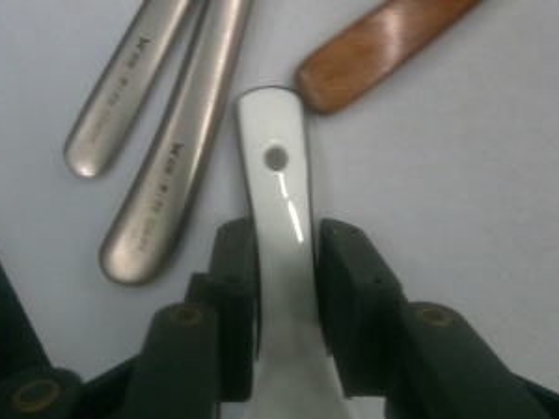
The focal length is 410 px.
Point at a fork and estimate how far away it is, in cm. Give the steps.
Pixel: (127, 84)
Opposite edges: (105, 72), (147, 94)
Apparent size = √((147 − 105)² + (94 − 72)²) = 47 px
True size ≈ 1.2 cm
Depth = focal length × true size / apparent size = 410 × 1.2 / 47 = 10.5 cm
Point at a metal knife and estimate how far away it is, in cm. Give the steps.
Pixel: (177, 159)
Opposite edges: (159, 131), (209, 152)
Apparent size = √((209 − 159)² + (152 − 131)²) = 54 px
True size ≈ 1.3 cm
Depth = focal length × true size / apparent size = 410 × 1.3 / 54 = 9.9 cm
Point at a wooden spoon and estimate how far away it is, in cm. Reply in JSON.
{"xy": [377, 47], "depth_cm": 10.1}
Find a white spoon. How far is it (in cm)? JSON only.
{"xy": [280, 187], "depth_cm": 8.6}
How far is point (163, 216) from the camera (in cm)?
10.4
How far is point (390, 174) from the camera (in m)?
0.110
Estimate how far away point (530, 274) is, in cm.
11.3
